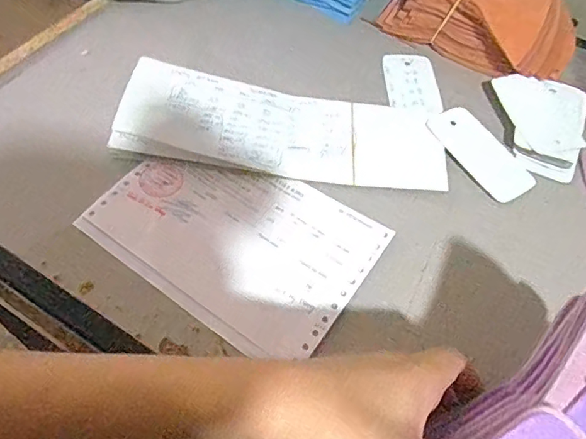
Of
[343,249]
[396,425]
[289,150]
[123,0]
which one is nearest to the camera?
[396,425]

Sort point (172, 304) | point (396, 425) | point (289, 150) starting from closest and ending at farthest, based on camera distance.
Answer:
point (396, 425)
point (172, 304)
point (289, 150)

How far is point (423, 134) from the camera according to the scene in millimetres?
466

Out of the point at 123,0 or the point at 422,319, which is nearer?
the point at 422,319

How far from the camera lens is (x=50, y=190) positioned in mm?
406

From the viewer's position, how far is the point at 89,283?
363 mm

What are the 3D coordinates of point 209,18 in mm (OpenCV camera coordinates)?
(-96, -230, 569)

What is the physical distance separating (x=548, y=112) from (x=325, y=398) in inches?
15.34

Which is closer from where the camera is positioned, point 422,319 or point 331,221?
point 422,319

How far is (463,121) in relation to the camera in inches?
18.86

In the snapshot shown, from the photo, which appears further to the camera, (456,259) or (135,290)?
(456,259)

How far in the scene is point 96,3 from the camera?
1.761 ft

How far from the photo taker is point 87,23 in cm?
52.2

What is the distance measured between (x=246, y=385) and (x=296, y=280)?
167 mm

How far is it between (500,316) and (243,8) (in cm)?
42.8

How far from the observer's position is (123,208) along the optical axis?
398 millimetres

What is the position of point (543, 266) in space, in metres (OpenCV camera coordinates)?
(0.198, 0.038, 0.402)

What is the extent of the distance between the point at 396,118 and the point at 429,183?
8.2cm

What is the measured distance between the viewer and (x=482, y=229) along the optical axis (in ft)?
1.364

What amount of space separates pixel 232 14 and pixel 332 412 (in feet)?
1.603

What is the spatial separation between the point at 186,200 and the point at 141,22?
0.251 metres

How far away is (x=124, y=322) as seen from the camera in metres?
0.351

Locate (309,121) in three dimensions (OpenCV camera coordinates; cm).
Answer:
(1.5, -9.2, 47.0)
